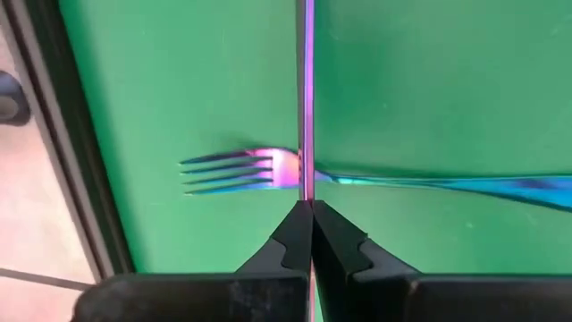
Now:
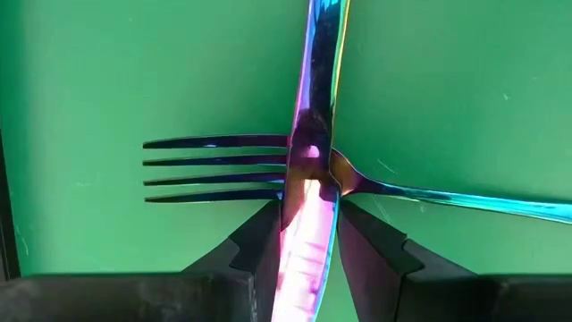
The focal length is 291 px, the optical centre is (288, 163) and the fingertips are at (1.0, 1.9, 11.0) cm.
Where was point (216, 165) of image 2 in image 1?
[227, 170]
